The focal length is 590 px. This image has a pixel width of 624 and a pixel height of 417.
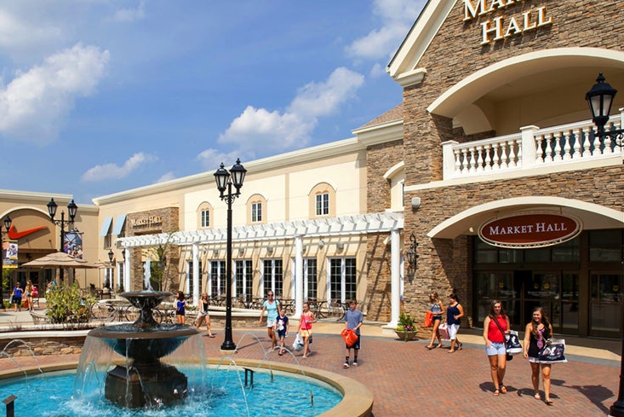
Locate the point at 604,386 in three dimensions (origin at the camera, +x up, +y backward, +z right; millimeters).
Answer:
(-3570, -12120, 5865)

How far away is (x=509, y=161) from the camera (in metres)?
17.9

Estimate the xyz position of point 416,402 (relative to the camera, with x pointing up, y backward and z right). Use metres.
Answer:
(-3.51, -10.75, 1.89)

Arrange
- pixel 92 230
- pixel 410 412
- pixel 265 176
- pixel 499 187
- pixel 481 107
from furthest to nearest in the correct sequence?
1. pixel 92 230
2. pixel 265 176
3. pixel 481 107
4. pixel 499 187
5. pixel 410 412

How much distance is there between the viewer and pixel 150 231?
4055 cm

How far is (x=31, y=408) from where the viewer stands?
9.80 metres

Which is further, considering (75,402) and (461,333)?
(461,333)

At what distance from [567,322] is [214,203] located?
72.9 feet

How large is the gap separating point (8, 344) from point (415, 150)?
13549 millimetres

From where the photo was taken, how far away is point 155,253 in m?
37.6

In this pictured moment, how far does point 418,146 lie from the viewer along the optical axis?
1984 centimetres

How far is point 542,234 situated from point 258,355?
8.60 m

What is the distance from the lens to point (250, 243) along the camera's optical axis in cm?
3180

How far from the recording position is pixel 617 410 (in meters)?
9.35

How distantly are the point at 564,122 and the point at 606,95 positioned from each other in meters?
10.8

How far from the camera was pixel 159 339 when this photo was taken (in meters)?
10.2

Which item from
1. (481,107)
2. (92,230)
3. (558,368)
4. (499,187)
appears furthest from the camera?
(92,230)

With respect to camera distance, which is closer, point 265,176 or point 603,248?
point 603,248

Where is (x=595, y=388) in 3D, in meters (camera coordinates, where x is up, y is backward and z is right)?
(-3.57, -11.98, 5.62)

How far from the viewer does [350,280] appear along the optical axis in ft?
86.9

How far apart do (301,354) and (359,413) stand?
781 cm

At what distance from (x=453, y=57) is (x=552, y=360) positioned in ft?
37.5

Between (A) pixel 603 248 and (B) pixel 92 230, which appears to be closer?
(A) pixel 603 248
